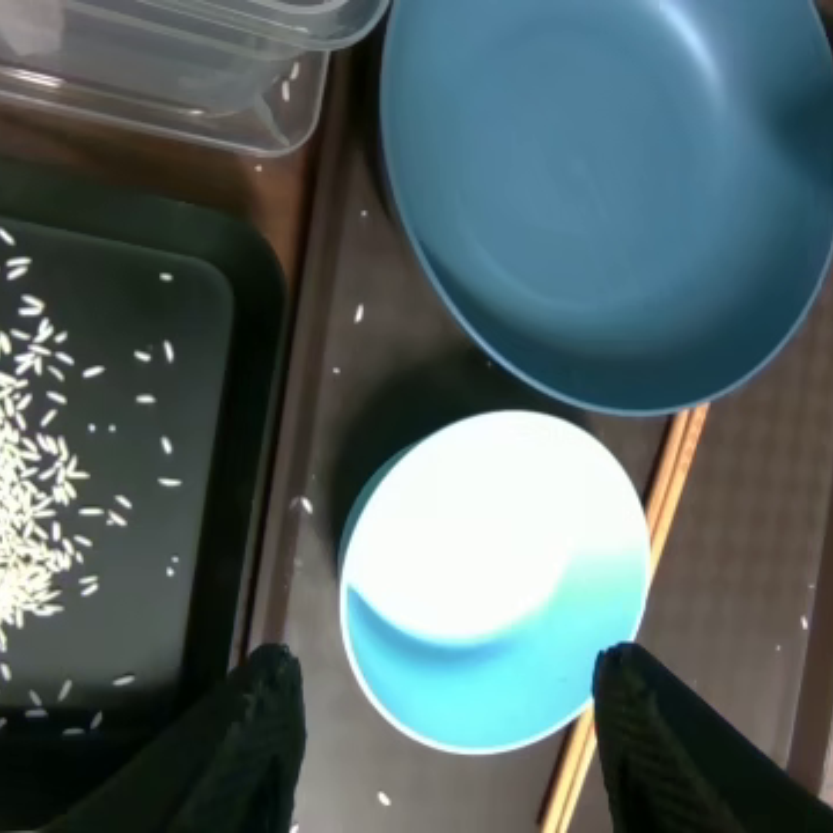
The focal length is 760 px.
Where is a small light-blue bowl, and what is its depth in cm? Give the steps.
Location: (496, 531)
Edge pixels: (495, 415), (495, 753)
Size in pixels = 753 − 415 = 338 px
True size ≈ 12.5 cm
Distance = focal length × true size / size in pixels = 760 × 12.5 / 338 = 28.1 cm
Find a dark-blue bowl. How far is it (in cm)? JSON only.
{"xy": [614, 135], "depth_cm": 31.7}
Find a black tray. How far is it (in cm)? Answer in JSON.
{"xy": [105, 239], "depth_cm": 24.4}
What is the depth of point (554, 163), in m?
0.307
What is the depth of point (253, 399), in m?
0.258
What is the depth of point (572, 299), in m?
0.315
